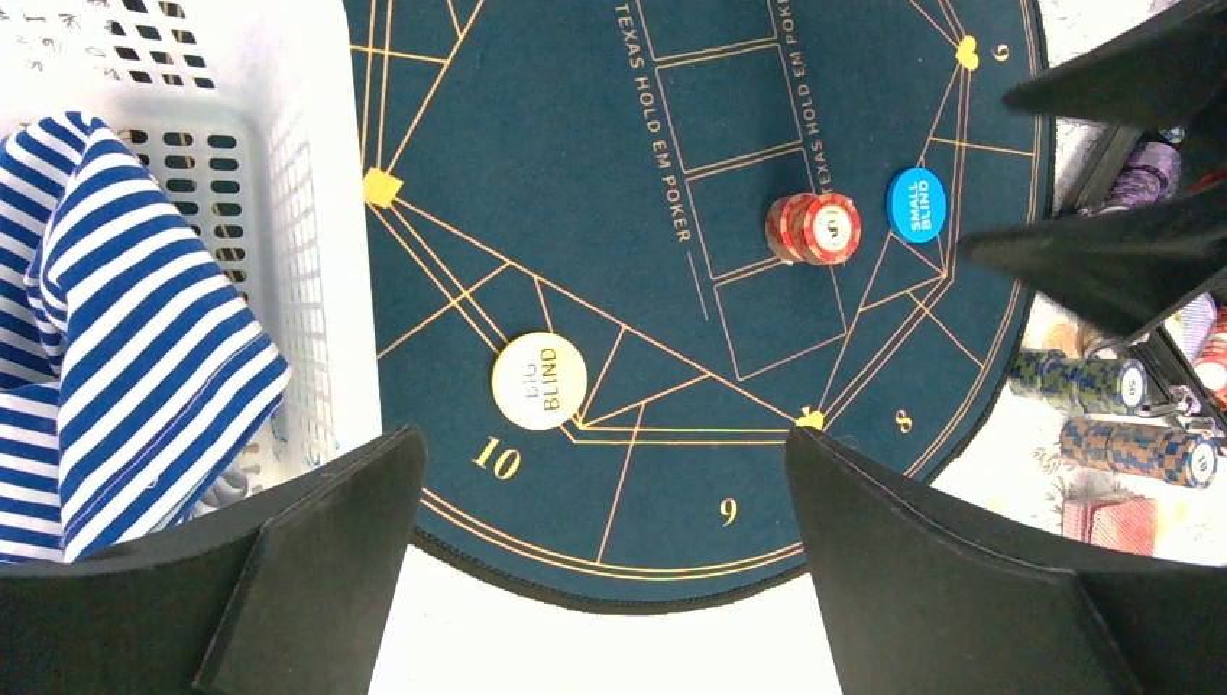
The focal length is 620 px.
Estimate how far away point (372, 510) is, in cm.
11.6
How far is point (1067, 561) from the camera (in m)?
0.066
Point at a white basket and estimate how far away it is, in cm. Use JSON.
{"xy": [214, 78], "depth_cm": 24.4}
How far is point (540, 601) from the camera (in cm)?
33.6
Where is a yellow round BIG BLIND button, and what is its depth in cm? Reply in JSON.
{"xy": [538, 380], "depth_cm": 32.3}
